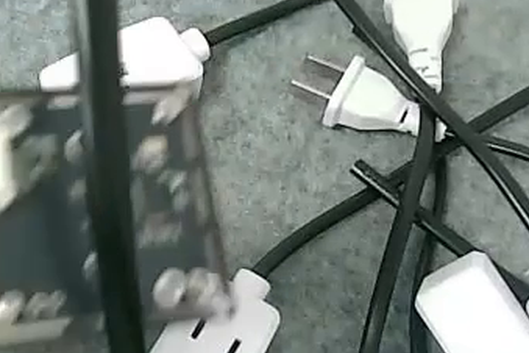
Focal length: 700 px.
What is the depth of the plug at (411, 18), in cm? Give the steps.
Actual span ≈ 2.3 cm
Edges: (384, 13), (452, 26)
Apparent span = sqrt((452 - 384)^2 + (26 - 13)^2) = 69 px
Distance from the camera = focal length * actual span / apparent span = 700 * 2.3 / 69 = 23.3 cm
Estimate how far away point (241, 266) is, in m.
0.233
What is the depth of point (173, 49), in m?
0.232
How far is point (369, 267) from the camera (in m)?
0.230
